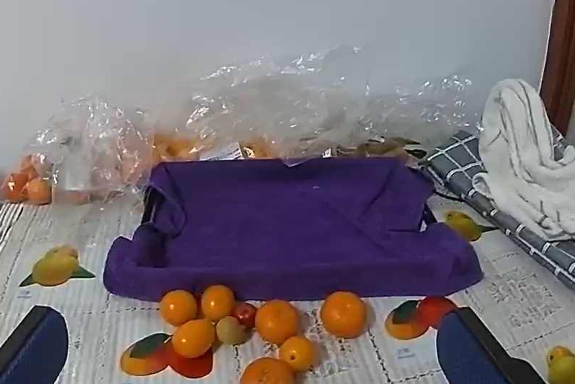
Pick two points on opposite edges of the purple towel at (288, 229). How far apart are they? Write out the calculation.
Physical size ≈ 34.0 cm
Edges: (134, 233), (446, 226)
Apparent size = √((446 − 134)² + (233 − 226)²) = 312 px
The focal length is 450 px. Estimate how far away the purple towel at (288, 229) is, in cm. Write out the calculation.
Distance = focal length × physical size ÷ apparent size = 450 × 34.0 ÷ 312 = 49.0 cm
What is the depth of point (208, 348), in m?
0.365
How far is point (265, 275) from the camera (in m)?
0.411
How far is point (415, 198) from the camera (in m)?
0.518
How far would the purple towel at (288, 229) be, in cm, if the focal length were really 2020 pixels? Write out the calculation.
Distance = focal length × physical size ÷ apparent size = 2020 × 34.0 ÷ 312 = 220.1 cm
